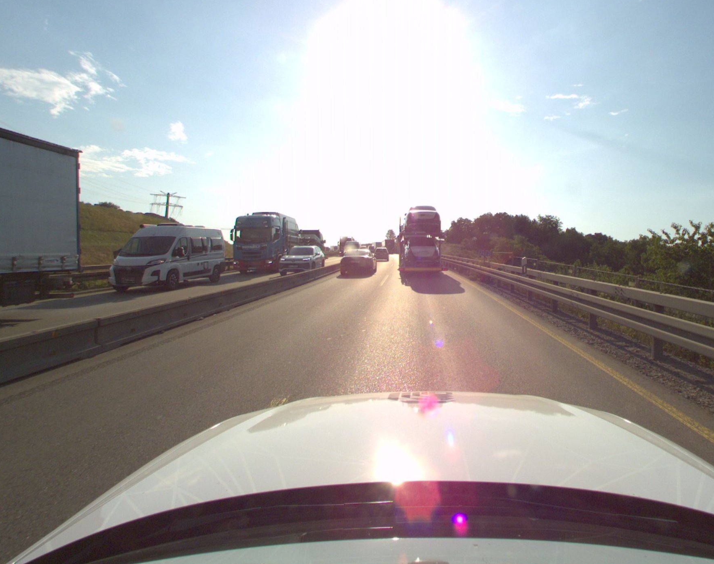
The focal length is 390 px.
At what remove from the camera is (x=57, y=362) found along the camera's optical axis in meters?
5.82

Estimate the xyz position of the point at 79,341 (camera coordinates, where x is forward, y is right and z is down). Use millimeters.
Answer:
(6266, -3807, 778)

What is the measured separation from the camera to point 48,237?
9959mm

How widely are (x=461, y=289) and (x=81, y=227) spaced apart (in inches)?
436

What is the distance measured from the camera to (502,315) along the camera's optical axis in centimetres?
843

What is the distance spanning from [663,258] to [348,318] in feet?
55.5

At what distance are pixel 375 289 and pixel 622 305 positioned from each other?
32.7 ft

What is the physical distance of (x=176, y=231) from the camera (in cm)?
1655

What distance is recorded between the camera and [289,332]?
753 centimetres

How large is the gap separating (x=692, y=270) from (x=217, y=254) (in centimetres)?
2211

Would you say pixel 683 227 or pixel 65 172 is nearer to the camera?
pixel 65 172

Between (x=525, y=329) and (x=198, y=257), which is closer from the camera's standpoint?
(x=525, y=329)

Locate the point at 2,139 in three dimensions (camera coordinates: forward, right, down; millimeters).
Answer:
(8820, -7001, -2865)

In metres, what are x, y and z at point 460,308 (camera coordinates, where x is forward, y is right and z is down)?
(9.57, 2.58, 0.65)

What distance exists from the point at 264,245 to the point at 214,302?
49.2 feet

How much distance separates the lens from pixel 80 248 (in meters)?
10.7

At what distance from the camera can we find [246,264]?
24.9m

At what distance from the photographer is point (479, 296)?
11846mm

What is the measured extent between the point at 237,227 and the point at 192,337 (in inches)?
722

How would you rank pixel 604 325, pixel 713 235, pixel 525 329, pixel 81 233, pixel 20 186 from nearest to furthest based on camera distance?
1. pixel 525 329
2. pixel 604 325
3. pixel 20 186
4. pixel 81 233
5. pixel 713 235

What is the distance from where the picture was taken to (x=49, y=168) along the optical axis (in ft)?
32.5

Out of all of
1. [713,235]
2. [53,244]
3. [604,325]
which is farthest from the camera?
[713,235]

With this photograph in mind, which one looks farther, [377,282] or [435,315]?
[377,282]
